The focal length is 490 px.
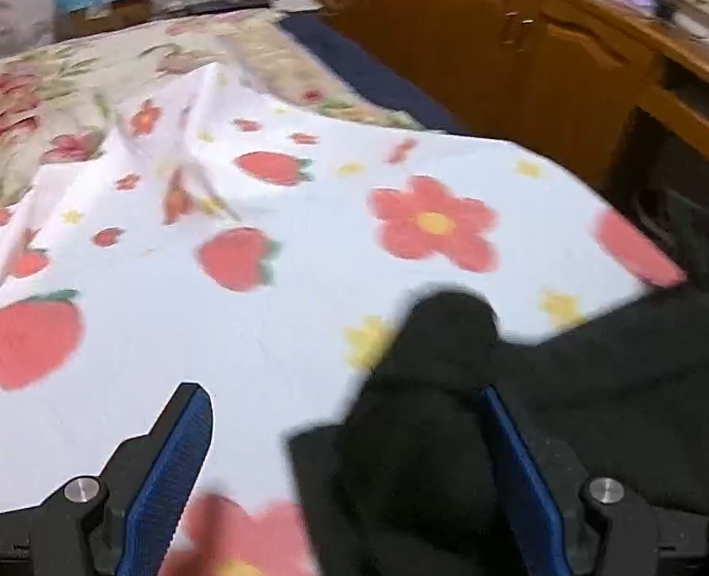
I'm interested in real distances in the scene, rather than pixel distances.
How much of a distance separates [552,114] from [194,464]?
1.28m

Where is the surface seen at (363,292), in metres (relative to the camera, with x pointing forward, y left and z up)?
(0.198, -0.003, -0.002)

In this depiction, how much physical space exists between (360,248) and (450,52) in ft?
4.46

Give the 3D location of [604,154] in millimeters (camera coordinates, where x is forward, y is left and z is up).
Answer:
(1077, -617, 324)

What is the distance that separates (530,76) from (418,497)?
128.6cm

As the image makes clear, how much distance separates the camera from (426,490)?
0.383 feet

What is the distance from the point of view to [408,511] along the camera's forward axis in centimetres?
12.1

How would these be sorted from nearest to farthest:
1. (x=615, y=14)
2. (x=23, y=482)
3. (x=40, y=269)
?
(x=23, y=482)
(x=40, y=269)
(x=615, y=14)

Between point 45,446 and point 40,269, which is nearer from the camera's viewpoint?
point 45,446

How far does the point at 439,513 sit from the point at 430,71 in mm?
1544

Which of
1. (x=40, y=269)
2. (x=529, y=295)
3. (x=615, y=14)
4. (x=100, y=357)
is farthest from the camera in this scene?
(x=615, y=14)

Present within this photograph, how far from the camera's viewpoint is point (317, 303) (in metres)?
0.19

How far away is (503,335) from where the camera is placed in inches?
7.66

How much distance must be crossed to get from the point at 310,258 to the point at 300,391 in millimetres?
62

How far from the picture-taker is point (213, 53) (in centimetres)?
91.7

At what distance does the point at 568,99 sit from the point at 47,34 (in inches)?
66.28

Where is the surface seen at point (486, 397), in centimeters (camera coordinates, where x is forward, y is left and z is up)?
(10.8, -3.0, -2.5)

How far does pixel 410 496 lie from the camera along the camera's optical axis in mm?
119

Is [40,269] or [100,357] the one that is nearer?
[100,357]

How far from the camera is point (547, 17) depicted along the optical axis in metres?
1.04

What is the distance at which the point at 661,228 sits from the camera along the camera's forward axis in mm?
1188

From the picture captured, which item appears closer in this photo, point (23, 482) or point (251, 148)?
point (23, 482)

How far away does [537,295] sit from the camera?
8.34 inches
